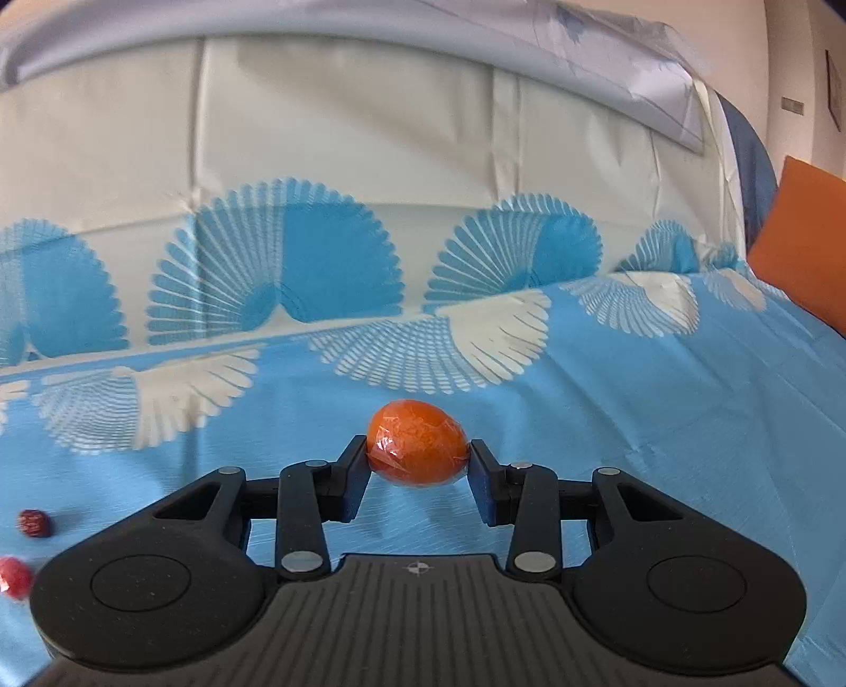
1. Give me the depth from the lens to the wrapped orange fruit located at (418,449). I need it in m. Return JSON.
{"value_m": 0.127}
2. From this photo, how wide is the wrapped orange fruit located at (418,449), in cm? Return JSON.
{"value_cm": 3.6}
